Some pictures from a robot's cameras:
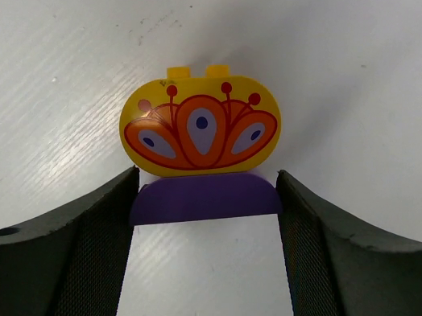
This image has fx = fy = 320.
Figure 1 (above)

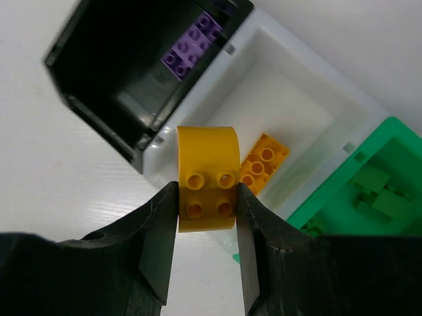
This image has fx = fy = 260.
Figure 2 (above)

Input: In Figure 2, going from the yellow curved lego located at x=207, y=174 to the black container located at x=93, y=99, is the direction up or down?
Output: up
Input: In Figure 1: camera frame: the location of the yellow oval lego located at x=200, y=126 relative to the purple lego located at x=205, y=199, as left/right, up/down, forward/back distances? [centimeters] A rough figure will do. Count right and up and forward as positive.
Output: (+0, +3, +0)
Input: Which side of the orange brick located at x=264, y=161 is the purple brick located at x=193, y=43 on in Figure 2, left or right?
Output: left
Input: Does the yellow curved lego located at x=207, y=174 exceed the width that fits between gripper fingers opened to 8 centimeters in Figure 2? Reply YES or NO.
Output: NO
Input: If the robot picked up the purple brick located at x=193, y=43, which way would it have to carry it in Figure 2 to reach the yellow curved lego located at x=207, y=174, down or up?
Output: down
